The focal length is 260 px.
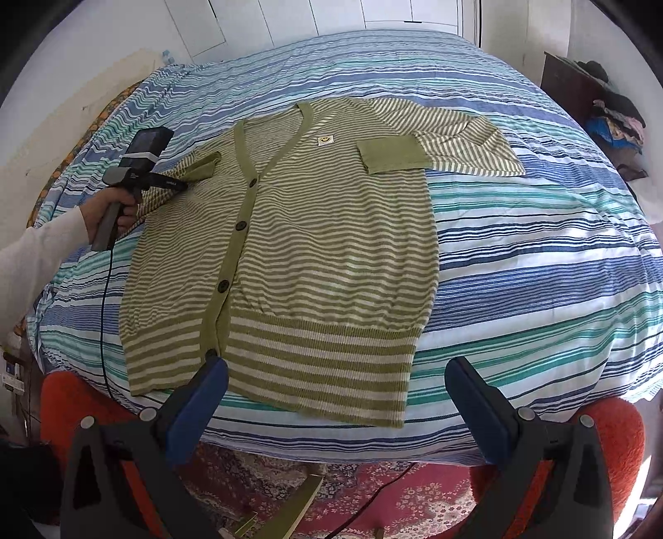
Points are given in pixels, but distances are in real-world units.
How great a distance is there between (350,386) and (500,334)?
0.133 meters

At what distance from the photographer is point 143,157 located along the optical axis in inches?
10.70

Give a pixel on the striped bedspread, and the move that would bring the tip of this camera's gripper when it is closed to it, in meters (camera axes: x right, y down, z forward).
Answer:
[539,257], offset (0.214, -0.066, 0.076)

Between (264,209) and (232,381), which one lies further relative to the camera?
(264,209)

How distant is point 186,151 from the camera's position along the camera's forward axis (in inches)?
18.74

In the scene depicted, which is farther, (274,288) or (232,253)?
(232,253)

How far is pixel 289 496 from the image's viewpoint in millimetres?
519

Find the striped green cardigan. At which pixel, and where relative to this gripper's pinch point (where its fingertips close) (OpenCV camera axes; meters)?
(289, 248), offset (-0.049, -0.075, 0.135)

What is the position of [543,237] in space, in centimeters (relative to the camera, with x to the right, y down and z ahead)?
(23.6, -5.4, 21.4)

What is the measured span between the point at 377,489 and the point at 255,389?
564mm

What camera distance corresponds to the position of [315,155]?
34.4 centimetres

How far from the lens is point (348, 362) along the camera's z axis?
0.195 metres

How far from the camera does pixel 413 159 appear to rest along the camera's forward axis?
296 mm

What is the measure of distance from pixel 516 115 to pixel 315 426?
62.1 cm

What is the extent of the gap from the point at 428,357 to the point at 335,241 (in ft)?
0.474

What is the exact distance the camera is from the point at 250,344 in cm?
21.9

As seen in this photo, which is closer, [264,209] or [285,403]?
[285,403]

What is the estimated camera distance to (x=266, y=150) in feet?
1.251

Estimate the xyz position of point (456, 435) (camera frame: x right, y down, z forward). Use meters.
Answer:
(0.096, 0.118, 0.159)
